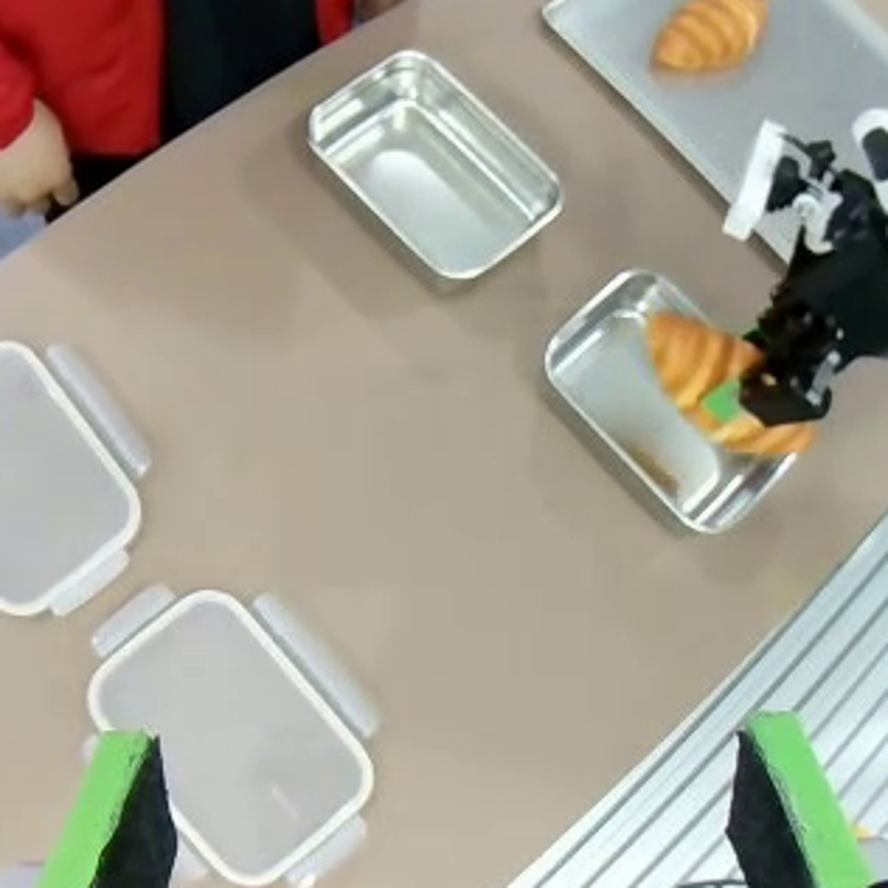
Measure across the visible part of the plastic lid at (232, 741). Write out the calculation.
Actual span ≈ 18.8 cm
Opposite edges: (141, 630), (316, 843)
Span in the image = √((316 - 141)² + (843 - 630)²) = 276 px
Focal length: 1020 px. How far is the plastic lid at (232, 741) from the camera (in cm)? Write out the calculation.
Depth = focal length × actual span / span in the image = 1020 × 18.8 / 276 = 69.5 cm
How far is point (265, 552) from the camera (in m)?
0.70
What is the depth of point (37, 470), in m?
0.69
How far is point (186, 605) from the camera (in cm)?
68.3
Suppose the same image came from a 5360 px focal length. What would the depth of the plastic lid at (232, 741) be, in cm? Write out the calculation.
Depth = focal length × actual span / span in the image = 5360 × 18.8 / 276 = 365.1 cm
